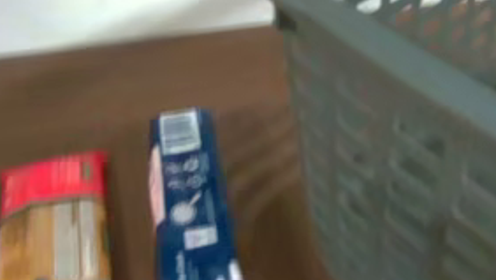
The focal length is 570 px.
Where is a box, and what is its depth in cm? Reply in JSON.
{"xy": [203, 261], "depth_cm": 38.1}
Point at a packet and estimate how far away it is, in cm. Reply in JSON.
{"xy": [53, 279], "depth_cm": 42.3}
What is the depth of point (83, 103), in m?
0.620
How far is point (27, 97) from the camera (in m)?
0.633
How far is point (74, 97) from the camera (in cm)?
62.9
